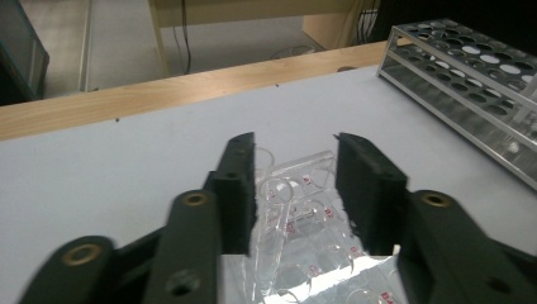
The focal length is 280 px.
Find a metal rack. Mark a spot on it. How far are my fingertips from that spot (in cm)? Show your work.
Where the fingertips would meet: at (293, 167), depth ≈ 11.2 cm
Metal rack: at (459, 71), depth ≈ 30.8 cm
Forward = object depth - fingertip depth = 30.8 - 11.2 = 19.6 cm
Right of the fingertips ≈ 20.7 cm
Down from the fingertips ≈ -9.7 cm
Distance = sqrt(forward^2 + right^2 + down^2) = sqrt(19.6^2 + 20.7^2 + (-9.7)^2) = 30.1 cm
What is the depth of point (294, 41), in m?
2.101
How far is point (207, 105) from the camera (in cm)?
32.8
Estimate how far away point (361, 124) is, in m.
0.320
